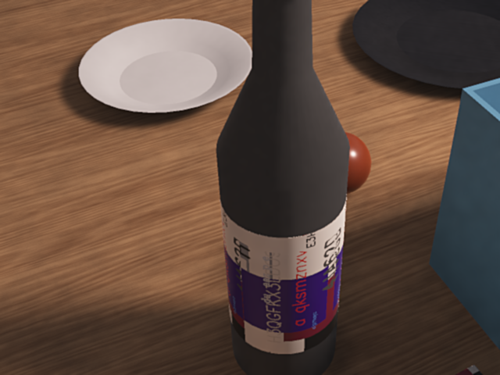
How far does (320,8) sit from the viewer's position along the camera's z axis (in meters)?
0.916

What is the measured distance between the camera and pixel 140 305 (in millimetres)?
566

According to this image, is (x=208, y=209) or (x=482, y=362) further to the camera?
(x=208, y=209)

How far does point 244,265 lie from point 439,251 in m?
0.201

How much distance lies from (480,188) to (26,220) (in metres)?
0.388

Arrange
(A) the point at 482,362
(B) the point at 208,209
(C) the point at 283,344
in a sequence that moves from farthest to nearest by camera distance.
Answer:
(B) the point at 208,209 > (A) the point at 482,362 > (C) the point at 283,344

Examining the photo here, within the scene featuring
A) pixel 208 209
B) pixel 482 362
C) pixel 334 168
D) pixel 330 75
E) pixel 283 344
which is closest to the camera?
pixel 334 168

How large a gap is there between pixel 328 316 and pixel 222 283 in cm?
12.9

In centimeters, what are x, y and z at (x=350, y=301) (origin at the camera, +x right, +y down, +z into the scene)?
(7.8, 8.9, 56.1)

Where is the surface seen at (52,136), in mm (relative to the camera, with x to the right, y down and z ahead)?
(-200, -52, 734)

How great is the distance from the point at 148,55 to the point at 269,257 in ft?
1.573

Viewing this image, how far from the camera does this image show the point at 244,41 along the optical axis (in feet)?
2.675

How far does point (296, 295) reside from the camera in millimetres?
441

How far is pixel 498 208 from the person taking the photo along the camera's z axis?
0.475m

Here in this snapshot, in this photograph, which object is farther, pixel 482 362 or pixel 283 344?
pixel 482 362

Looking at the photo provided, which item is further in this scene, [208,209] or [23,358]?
[208,209]

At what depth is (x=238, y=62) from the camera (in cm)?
79.7

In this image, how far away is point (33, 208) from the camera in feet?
2.147

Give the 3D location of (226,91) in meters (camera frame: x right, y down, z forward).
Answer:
(-0.024, -0.098, 0.742)

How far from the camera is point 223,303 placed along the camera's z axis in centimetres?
56.5

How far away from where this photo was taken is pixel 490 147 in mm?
465

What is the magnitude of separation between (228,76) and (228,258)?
376mm

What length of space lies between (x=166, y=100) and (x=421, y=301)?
35.4cm
